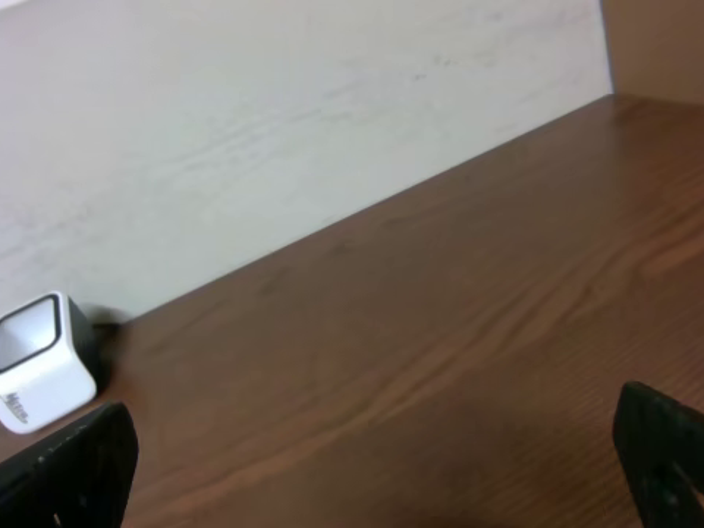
the surface at (316, 62) or the surface at (505, 282) nearer camera = the surface at (505, 282)
the surface at (562, 157) or the surface at (78, 374) nearer camera = the surface at (78, 374)
the surface at (335, 191) or the surface at (166, 357) nearer camera = the surface at (166, 357)
the surface at (433, 91) z-depth = 578 mm
straight-line distance the surface at (316, 62) to the surface at (562, 157) = 306 mm
straight-line distance the surface at (78, 374) to the surface at (335, 191) = 344 mm
